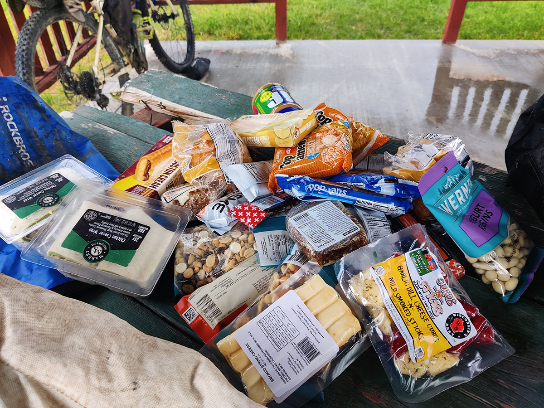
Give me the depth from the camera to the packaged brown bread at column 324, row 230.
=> 0.589m
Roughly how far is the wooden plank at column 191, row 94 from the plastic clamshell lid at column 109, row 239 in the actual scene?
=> 0.504m
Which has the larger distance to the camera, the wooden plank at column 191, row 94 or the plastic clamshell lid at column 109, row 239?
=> The wooden plank
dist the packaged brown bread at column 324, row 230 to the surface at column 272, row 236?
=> 0.078m
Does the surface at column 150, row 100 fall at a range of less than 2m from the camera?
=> Yes
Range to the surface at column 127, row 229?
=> 0.614m
